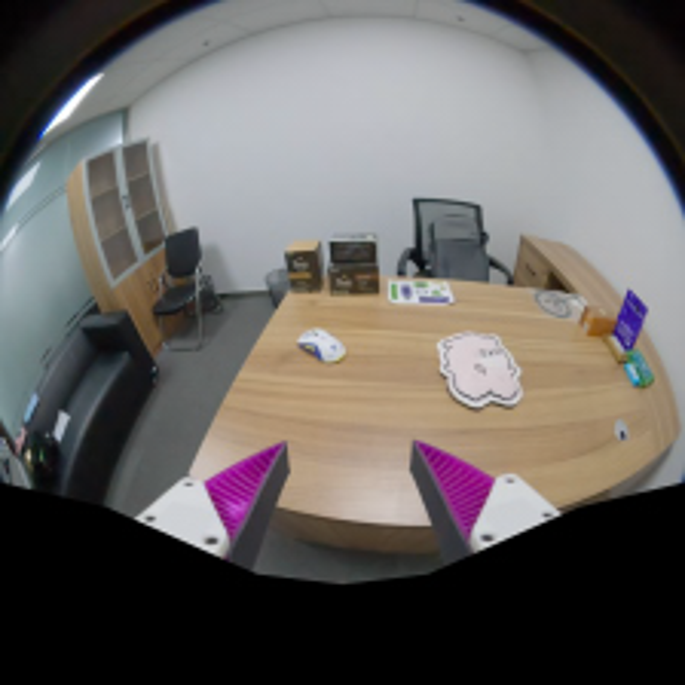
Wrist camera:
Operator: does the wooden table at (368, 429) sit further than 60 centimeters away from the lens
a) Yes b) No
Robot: b)
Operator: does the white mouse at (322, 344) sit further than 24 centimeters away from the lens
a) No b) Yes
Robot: b)
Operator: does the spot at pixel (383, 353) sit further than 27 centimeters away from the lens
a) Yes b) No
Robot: a)
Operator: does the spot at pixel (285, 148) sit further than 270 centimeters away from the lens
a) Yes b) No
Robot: b)
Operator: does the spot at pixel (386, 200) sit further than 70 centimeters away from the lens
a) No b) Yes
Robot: b)
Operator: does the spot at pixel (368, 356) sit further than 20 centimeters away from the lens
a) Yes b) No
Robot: a)
